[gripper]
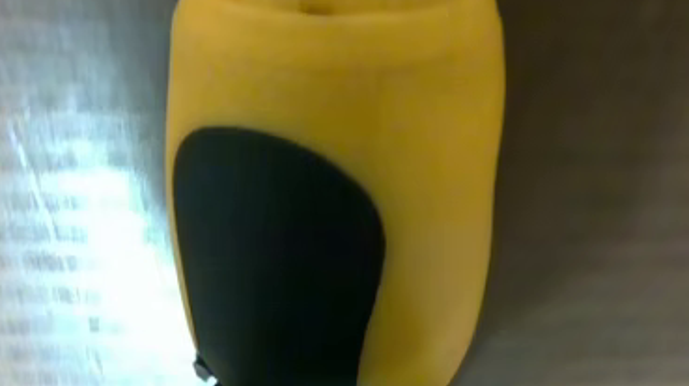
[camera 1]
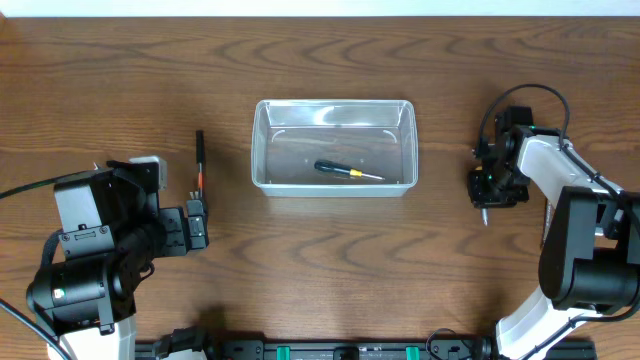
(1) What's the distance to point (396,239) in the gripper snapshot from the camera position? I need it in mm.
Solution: 61 mm.
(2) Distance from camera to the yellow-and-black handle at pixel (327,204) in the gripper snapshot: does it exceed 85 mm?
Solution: No.
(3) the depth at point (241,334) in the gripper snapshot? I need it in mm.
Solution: 64 mm.
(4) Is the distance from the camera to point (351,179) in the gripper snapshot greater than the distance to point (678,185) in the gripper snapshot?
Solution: No.
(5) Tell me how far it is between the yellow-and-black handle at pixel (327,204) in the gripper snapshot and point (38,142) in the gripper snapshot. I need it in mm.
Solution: 40 mm.
